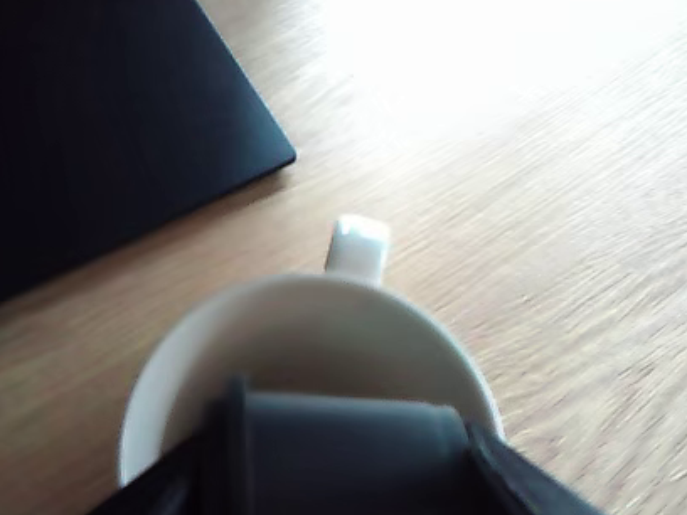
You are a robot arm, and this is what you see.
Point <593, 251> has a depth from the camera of 27.8 centimetres.
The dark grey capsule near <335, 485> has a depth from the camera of 11.1 centimetres.
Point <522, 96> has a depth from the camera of 30.3 centimetres.
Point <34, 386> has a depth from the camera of 23.4 centimetres.
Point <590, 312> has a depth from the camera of 26.8 centimetres.
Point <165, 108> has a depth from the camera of 27.2 centimetres.
